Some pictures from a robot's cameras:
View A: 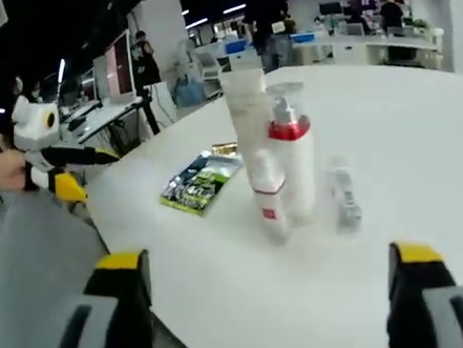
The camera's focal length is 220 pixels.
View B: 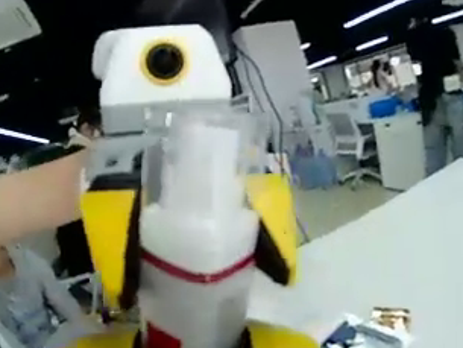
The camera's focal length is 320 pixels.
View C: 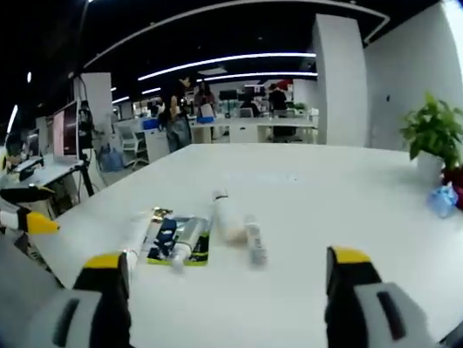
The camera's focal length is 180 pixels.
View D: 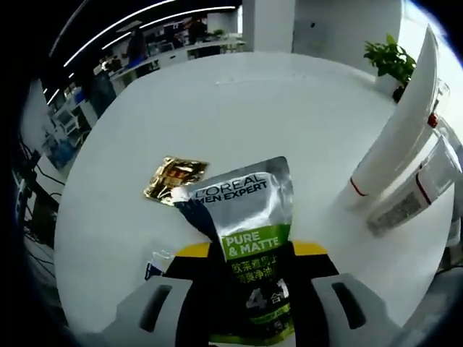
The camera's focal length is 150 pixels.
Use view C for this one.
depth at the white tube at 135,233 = 0.32 meters
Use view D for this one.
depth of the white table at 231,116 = 0.24 meters
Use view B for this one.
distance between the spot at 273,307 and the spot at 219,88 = 0.44 meters
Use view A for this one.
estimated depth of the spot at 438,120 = 0.32 meters
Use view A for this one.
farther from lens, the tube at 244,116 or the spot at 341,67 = the spot at 341,67
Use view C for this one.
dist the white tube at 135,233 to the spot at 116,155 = 3.54 meters
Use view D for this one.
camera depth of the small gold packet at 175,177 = 0.17 meters
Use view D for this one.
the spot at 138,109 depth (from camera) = 0.30 meters
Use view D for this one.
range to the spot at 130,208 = 0.14 meters
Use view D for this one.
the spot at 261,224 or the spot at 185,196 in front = the spot at 261,224
